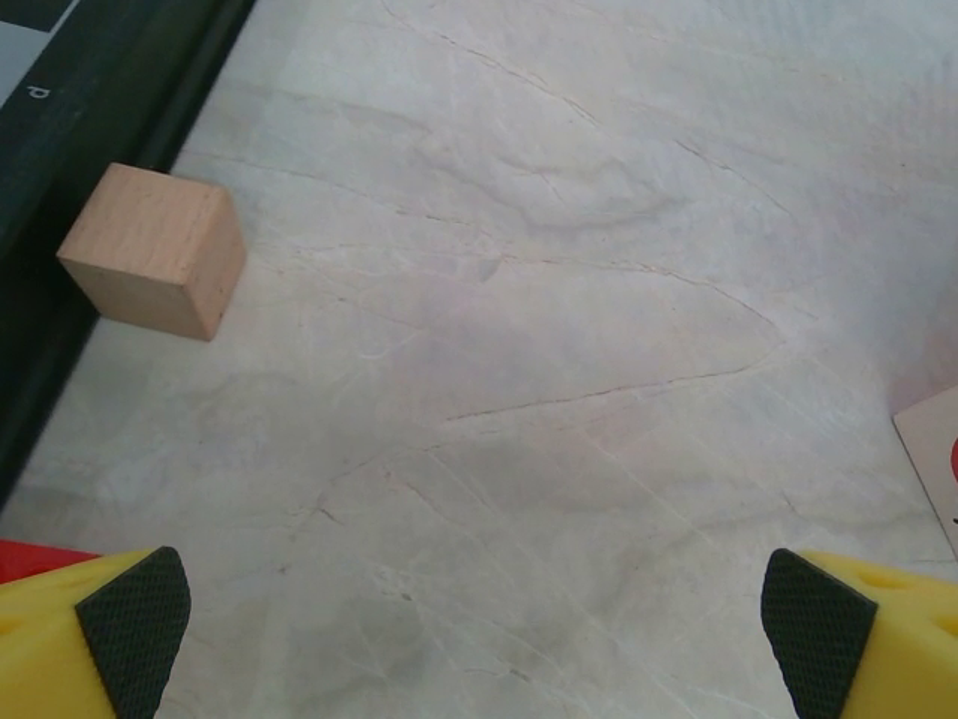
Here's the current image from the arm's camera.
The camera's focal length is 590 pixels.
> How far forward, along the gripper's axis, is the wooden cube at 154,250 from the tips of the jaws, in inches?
2.6 in
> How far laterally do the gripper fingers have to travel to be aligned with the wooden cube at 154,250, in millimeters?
left by 75 mm
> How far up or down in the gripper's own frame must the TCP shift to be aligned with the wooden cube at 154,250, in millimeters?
up by 36 mm
